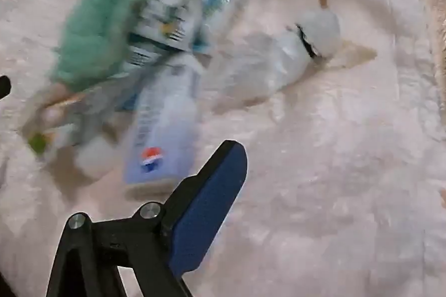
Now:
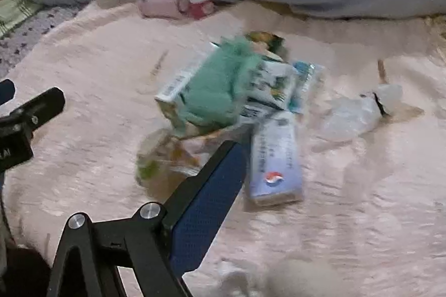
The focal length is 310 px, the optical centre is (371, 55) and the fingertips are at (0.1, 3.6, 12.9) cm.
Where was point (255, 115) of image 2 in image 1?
[143, 61]
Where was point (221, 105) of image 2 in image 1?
[87, 54]
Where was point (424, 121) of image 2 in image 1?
[377, 70]
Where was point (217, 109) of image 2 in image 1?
[82, 60]
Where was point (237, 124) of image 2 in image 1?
[120, 75]
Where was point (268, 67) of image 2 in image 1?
out of view
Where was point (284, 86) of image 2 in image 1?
[182, 19]
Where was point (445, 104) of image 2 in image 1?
[410, 45]
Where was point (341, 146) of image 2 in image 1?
[252, 106]
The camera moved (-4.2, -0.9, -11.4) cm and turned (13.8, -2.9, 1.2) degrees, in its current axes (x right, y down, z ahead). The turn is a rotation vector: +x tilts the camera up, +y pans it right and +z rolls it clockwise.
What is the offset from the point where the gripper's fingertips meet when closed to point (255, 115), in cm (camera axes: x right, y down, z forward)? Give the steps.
Same point in image 1: (143, 61)
Lens distortion: too large to triangulate
Depth by eye ~ 30.4 cm
Right of the camera ~ -12.1 cm
Down from the camera ~ 6.3 cm
Offset = (right, down, depth) - fingertips = (-12.1, 6.3, 30.4) - (0.1, 3.6, 12.9) = (-12.2, 2.7, 17.5) cm
Would closing now pinch that exact spot? no
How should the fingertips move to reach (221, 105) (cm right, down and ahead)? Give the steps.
Same point in image 1: (87, 54)
Lens distortion: too large to triangulate
Depth by eye ~ 26.7 cm
Right of the camera ~ -14.3 cm
Down from the camera ~ 4.8 cm
Offset = (right, down, depth) - fingertips = (-14.3, 4.8, 26.7) - (0.1, 3.6, 12.9) = (-14.4, 1.2, 13.8) cm
Would closing now pinch that exact spot? no
